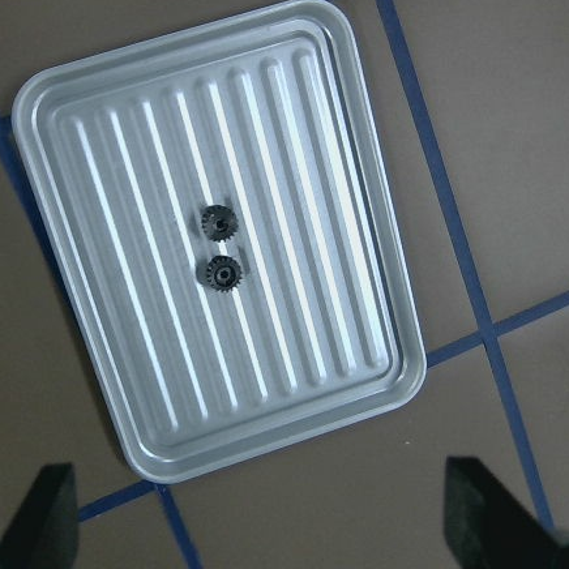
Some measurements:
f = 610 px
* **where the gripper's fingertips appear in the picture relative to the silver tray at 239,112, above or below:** below
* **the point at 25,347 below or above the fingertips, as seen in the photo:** above
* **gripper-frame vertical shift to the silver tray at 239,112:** 12 cm up
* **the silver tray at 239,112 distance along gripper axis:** 21 cm
